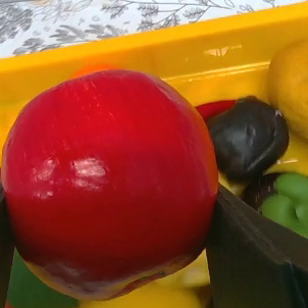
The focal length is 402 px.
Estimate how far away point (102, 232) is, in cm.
10.9
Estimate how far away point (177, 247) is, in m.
0.117
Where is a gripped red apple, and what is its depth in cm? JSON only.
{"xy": [108, 182], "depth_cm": 10.8}
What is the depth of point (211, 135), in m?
0.273
